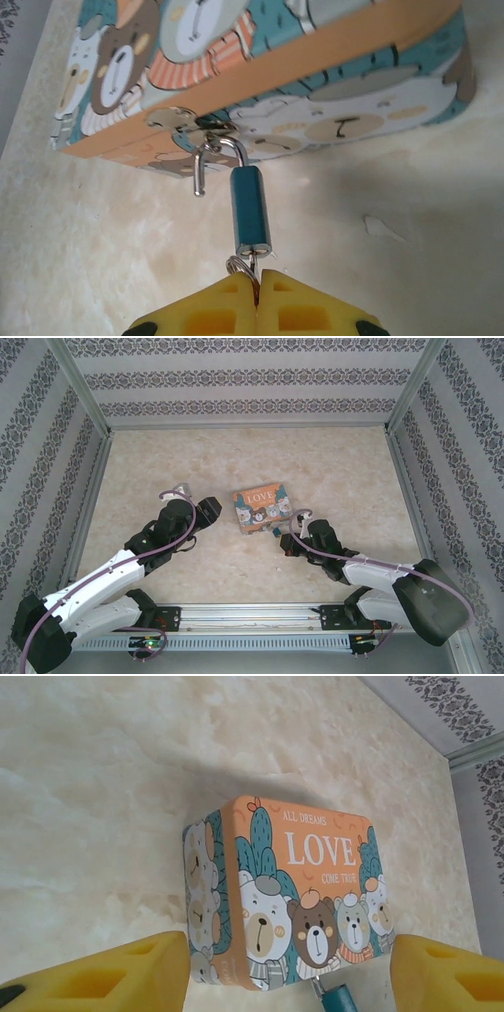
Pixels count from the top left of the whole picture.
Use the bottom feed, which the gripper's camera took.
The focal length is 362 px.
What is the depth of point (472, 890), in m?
0.76
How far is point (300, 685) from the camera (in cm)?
47.7
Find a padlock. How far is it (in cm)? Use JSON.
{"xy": [339, 1001], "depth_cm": 30.7}
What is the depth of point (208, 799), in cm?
32.0
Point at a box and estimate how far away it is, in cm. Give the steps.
Position in the image: (293, 891)
Edge pixels: (281, 802), (294, 983)
Apparent span = sqrt((294 - 281)^2 + (983 - 802)^2) = 181 px
Real span: about 12.7 cm
Depth = focal length * real span / apparent span = 362 * 12.7 / 181 = 25.4 cm
